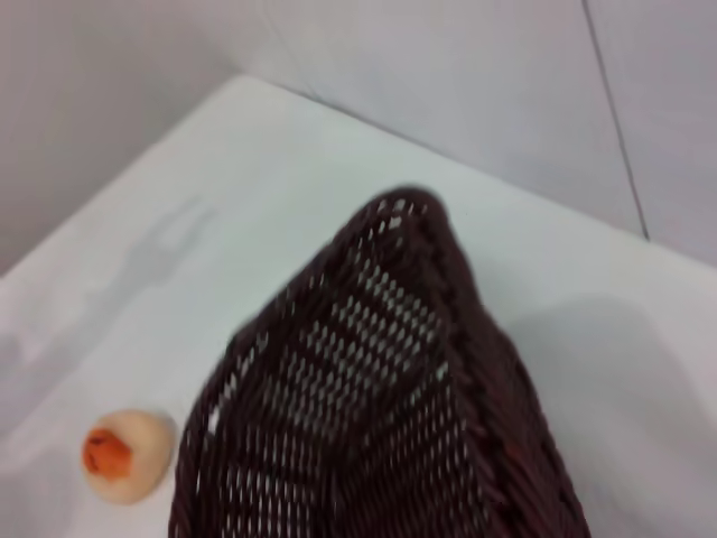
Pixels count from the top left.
Operator: How far away does the point at <350, 400> sit from the point where this was shot in inches?
Robot: around 16.3 inches
